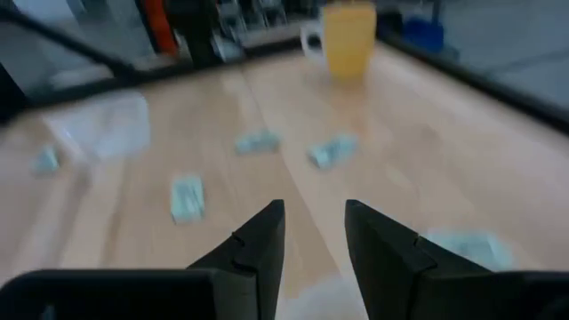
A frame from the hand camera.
To extend this photo's scene beyond the orange-yellow mug near [344, 27], continuing away from the gripper, should I add canvas on the right or left edge? Answer in JSON. Answer: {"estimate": "right"}
If the picture were reflected across its vertical centre line, is the pale green packet near [188, 205] then to the left or right of the orange-yellow mug near [344, 27]? Answer in JSON. Answer: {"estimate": "right"}
